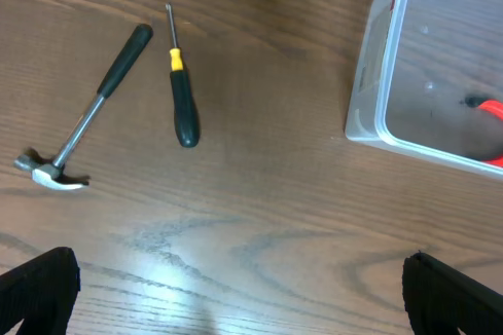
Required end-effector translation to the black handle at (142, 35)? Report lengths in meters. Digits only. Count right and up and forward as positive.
[-0.100, +0.029, +0.280]
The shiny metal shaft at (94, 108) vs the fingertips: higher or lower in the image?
higher
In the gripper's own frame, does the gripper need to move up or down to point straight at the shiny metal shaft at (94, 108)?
down
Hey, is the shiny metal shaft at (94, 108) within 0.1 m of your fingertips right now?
no
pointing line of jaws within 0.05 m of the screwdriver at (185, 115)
no
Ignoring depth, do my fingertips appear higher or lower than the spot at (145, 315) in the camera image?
higher
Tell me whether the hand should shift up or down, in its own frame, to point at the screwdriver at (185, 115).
down
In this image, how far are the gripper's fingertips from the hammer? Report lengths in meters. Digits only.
0.288
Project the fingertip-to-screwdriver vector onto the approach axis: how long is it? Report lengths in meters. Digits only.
0.238
